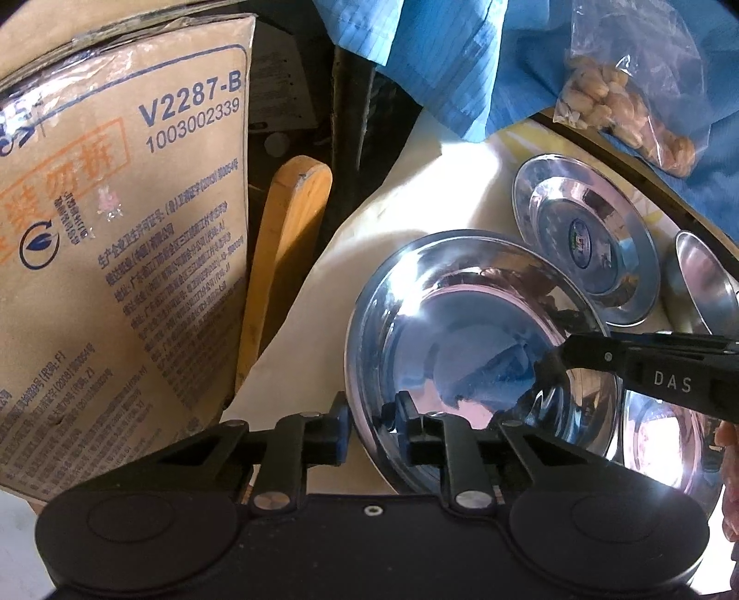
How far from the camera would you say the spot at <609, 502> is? ~5 cm.
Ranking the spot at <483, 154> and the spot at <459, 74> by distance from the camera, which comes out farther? The spot at <483, 154>.
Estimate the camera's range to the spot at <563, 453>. ~7 cm.
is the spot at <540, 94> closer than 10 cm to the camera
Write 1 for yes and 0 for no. 0
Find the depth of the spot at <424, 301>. ~19 cm.
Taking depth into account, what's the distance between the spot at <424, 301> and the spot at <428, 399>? ~5 cm.
